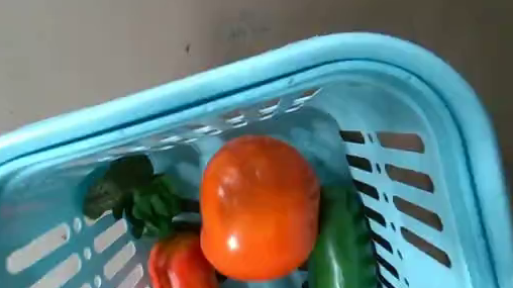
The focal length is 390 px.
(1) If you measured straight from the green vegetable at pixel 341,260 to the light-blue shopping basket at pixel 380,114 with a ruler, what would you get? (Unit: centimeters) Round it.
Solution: 11
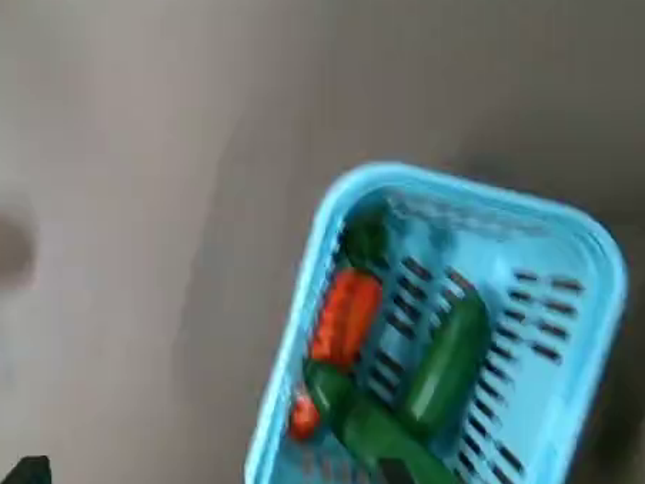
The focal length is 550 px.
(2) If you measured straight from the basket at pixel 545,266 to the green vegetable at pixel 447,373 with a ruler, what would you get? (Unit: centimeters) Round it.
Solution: 12
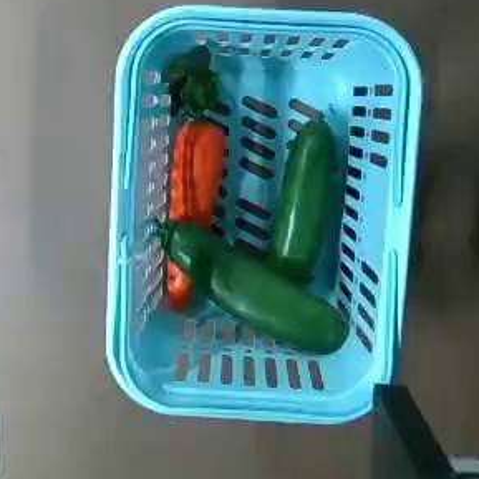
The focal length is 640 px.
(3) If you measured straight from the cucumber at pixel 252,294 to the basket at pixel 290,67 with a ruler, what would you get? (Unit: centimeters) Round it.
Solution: 20
